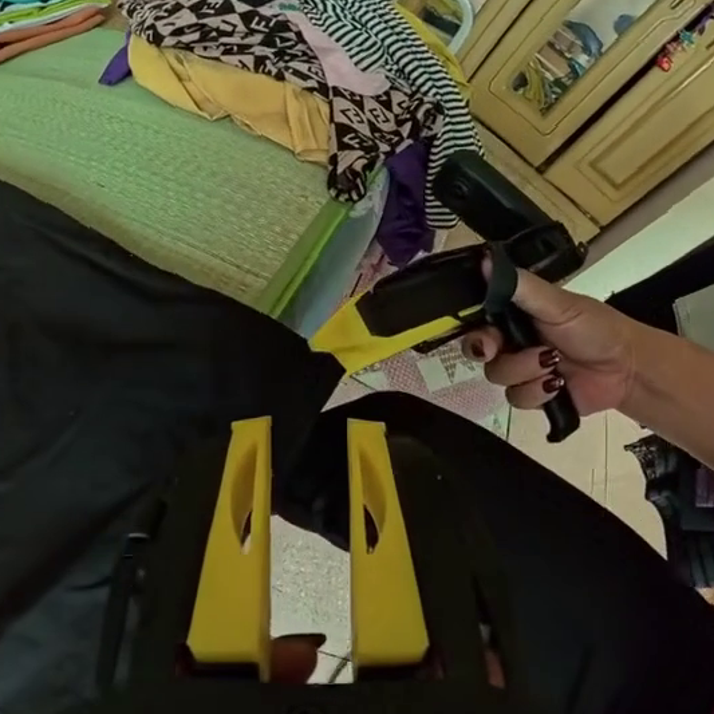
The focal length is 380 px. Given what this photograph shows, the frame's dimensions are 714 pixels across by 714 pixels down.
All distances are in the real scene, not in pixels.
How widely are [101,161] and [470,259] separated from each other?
39.3 cm

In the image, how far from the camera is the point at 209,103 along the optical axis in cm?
42.6

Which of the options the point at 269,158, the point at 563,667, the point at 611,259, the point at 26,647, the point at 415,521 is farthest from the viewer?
the point at 611,259

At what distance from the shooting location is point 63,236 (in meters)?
0.24

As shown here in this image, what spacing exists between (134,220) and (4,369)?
182 millimetres

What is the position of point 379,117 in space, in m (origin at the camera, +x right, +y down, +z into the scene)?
(0.038, -0.319, 0.457)

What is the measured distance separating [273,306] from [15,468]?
235 millimetres

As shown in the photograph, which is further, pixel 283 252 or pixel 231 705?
pixel 283 252

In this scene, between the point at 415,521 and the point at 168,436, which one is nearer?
the point at 415,521

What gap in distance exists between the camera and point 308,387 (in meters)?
0.27

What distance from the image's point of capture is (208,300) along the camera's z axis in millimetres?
259

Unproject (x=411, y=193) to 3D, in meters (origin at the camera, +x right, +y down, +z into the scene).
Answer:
(0.094, -0.270, 0.603)

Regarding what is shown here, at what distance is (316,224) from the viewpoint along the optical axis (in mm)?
379

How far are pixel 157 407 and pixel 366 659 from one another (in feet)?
0.72

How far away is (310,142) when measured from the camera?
433 mm

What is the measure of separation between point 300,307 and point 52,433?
0.24 m

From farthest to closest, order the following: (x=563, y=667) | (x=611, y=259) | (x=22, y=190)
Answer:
(x=611, y=259), (x=22, y=190), (x=563, y=667)

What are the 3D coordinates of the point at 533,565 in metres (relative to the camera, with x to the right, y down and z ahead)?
(0.131, 0.140, 0.226)

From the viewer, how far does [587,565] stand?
0.23 m

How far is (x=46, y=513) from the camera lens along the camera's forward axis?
0.17 m

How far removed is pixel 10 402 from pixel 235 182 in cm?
30.4

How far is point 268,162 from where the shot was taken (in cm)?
41.1

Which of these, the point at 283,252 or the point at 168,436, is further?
the point at 283,252
